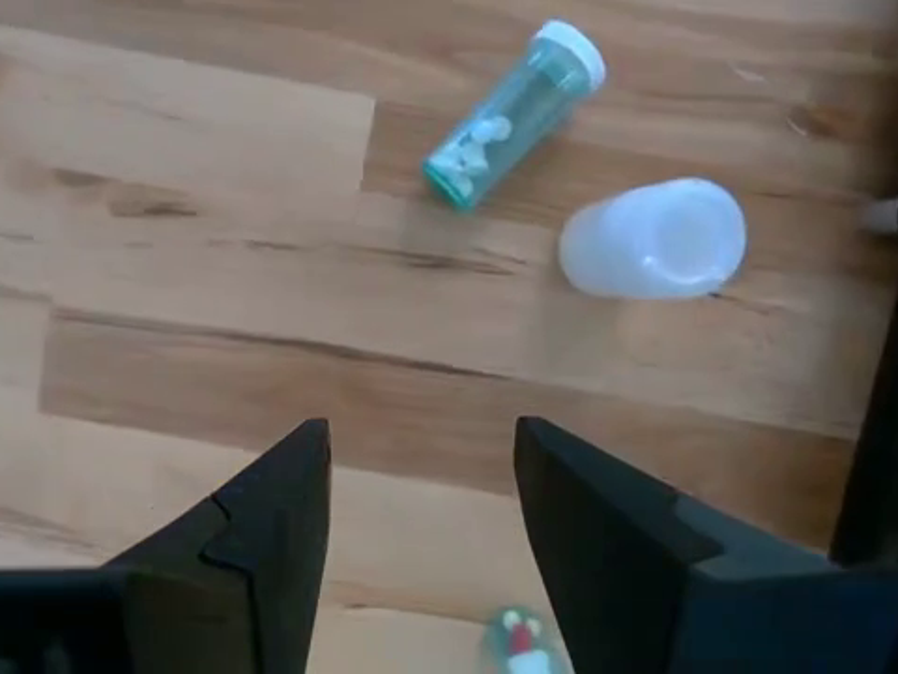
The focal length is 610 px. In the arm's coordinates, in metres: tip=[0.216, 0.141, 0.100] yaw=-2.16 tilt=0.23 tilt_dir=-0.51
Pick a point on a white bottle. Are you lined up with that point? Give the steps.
White bottle: at (653, 238)
Going straight down, the gripper lands at: (410, 347)
Gap right in the image: about 0.061 m
Gap up in the image: about 0.038 m
Image right, in the arm's axes = (cos(yaw), sin(yaw)) = (cos(-2.16), sin(-2.16)) = (-0.556, -0.831)
Image up, in the arm's axes = (-sin(yaw), cos(yaw)) = (0.831, -0.556)
Move = gap right * image right + gap up * image up = 0.061 * (-0.556, -0.831) + 0.038 * (0.831, -0.556) = (-0.002, -0.072) m
Target = tip + move = (0.216, 0.141) + (-0.002, -0.072) = (0.214, 0.069) m
Distance to move = sqrt((-0.002)^2 + (-0.072)^2) = 0.072 m
Lined up (within 0.02 m)? 0.072 >= 0.02, so no
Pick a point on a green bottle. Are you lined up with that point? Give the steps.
Green bottle: at (515, 115)
Going straight down, the gripper lands at: (410, 347)
Gap right in the image: about 0.033 m
Gap up in the image: about 0.080 m
Image right, in the arm's axes = (cos(yaw), sin(yaw)) = (cos(-2.16), sin(-2.16)) = (-0.556, -0.831)
Image up, in the arm's axes = (-sin(yaw), cos(yaw)) = (0.831, -0.556)
Move = gap right * image right + gap up * image up = 0.033 * (-0.556, -0.831) + 0.080 * (0.831, -0.556) = (0.048, -0.072) m
Target = tip + move = (0.216, 0.141) + (0.048, -0.072) = (0.264, 0.069) m
Distance to move = sqrt(0.048^2 + (-0.072)^2) = 0.087 m
Lined up (within 0.02 m)? 0.087 >= 0.02, so no
